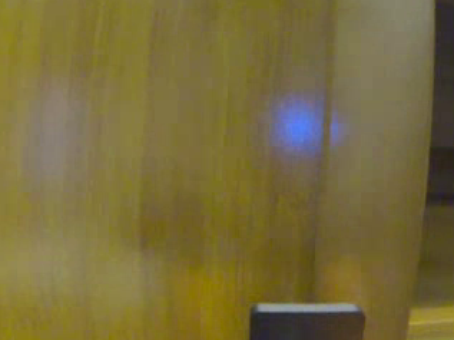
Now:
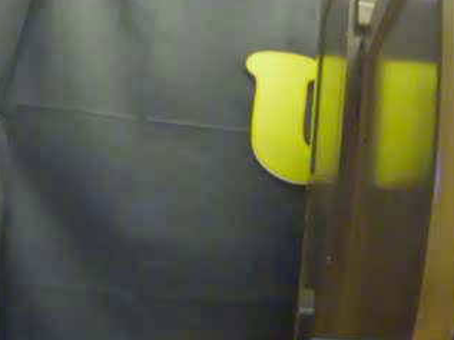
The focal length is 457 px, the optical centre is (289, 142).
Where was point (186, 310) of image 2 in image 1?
hidden
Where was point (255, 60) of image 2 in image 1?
out of view
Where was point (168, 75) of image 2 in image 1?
out of view
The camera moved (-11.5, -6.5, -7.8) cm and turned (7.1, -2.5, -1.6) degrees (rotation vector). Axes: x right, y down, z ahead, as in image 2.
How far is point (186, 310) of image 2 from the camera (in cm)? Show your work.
Match in image 1: hidden, so can't triangulate
Depth by eye ≈ 53.0 cm
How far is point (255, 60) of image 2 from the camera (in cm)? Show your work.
Match in image 1: out of view, so can't triangulate
Depth by eye ≈ 56.1 cm
